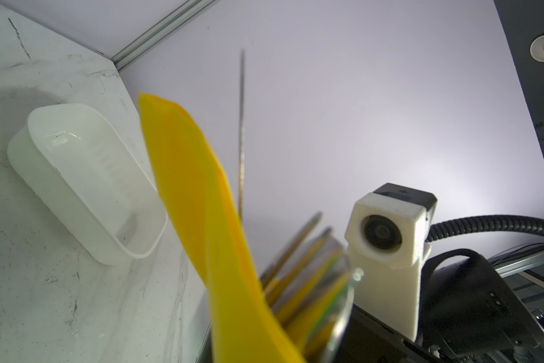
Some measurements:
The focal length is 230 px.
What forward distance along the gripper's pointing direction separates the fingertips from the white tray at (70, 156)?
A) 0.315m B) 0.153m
A
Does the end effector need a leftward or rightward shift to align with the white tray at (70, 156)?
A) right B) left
B
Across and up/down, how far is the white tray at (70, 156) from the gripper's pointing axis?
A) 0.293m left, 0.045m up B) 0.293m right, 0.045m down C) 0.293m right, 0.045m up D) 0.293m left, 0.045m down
D
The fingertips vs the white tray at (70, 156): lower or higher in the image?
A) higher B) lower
B
